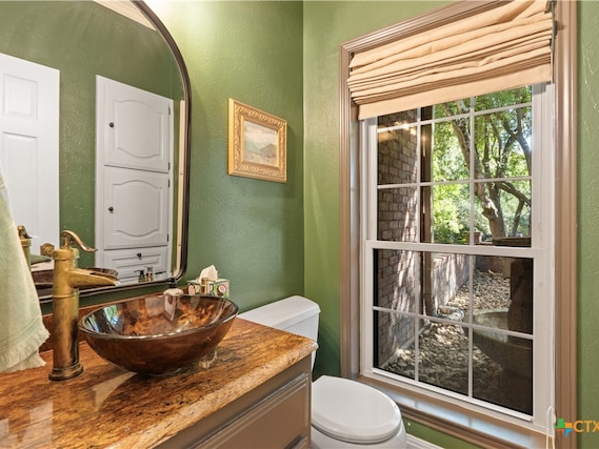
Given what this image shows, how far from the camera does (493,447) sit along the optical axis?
144 cm

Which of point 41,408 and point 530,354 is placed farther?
point 530,354

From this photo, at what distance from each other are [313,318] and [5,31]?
1597mm

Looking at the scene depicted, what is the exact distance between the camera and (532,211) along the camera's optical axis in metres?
1.46

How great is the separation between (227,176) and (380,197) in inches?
35.8

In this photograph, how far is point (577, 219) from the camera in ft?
4.10

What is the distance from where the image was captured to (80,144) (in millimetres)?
1047

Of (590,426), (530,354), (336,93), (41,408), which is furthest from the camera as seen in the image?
(336,93)

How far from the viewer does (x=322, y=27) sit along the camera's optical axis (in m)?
1.95

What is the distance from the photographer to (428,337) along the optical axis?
1.79 m

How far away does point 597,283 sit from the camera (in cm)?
123

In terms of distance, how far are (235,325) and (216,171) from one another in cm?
74

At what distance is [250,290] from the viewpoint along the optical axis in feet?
5.56

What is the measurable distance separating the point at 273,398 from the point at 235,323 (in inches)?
15.6

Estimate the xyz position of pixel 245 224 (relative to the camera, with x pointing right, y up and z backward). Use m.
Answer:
(-0.28, 0.00, -1.68)

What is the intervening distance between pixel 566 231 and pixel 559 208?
96mm

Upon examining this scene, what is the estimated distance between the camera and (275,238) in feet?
6.08

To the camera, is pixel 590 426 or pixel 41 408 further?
pixel 590 426

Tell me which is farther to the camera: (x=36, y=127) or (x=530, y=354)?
(x=530, y=354)

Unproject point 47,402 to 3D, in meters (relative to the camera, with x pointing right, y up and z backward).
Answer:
(-0.51, -0.36, -0.68)

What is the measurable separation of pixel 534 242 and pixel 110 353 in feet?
5.50

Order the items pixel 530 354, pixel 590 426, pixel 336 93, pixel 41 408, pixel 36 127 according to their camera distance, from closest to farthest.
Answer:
pixel 41 408 → pixel 36 127 → pixel 590 426 → pixel 530 354 → pixel 336 93

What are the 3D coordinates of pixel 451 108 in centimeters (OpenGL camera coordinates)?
(81, 62, -170)
